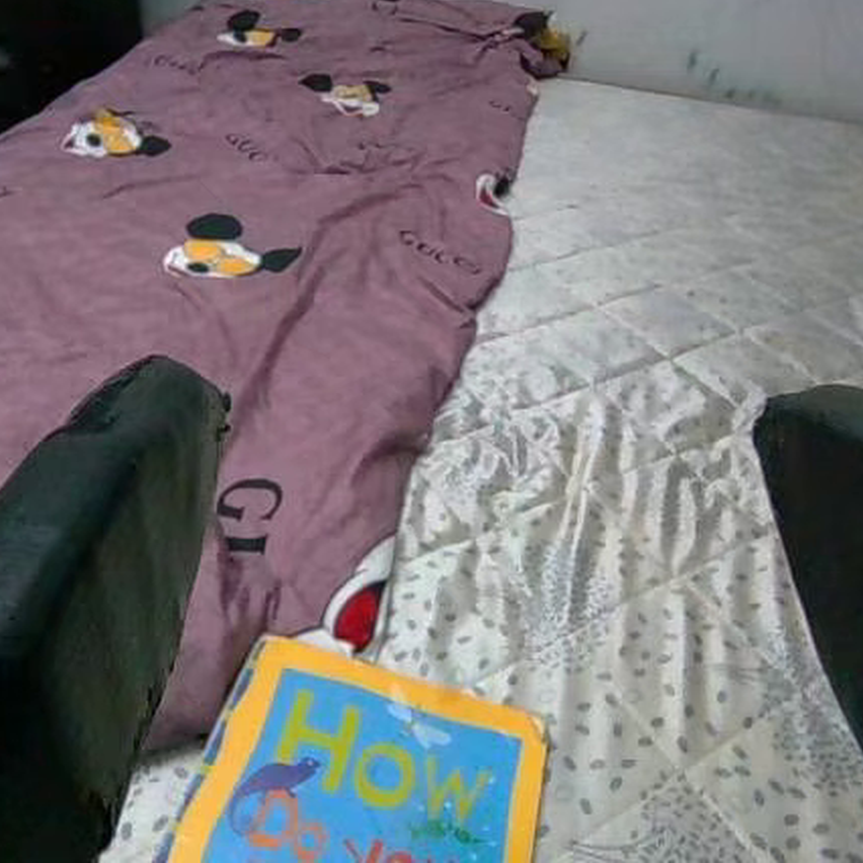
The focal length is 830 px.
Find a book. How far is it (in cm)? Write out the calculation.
Position in the image: (367, 782)
Opposite edges: (207, 750), (545, 750)
Size in pixels = 545 - 207 = 338 px
True size ~ 17.1 cm
Distance = focal length * true size / size in pixels = 830 * 17.1 / 338 = 42.0 cm
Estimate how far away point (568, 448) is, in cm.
62.8
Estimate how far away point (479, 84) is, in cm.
121.4
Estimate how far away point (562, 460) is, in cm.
61.7
